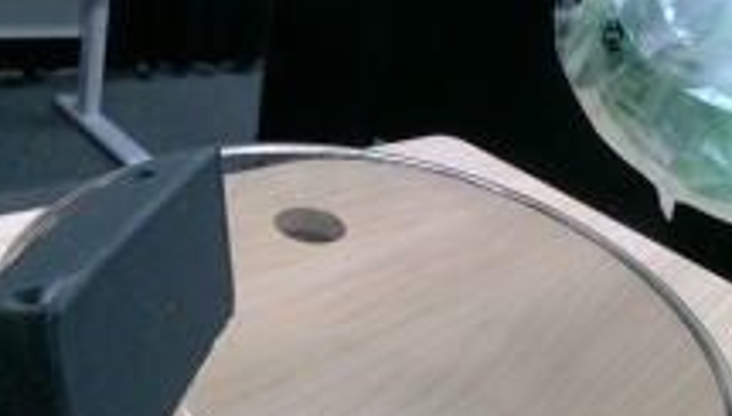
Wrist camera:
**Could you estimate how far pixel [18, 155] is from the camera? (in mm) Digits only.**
1973

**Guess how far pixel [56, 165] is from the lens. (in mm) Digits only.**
1963

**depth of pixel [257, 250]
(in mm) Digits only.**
237

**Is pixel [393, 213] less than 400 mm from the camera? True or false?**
True.

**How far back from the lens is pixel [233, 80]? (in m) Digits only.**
2.758

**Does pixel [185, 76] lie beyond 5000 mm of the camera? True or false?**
False.

